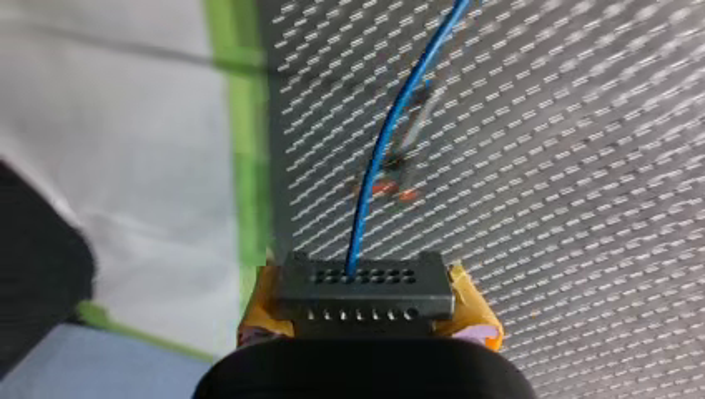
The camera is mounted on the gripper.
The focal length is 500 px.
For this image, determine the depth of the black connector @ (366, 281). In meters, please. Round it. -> 0.12 meters
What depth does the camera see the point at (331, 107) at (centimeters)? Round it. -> 44 centimeters
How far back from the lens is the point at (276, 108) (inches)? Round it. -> 18 inches
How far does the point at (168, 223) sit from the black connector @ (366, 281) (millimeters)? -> 542 millimeters
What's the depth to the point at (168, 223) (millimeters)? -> 611 millimeters
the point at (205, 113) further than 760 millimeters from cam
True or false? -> false
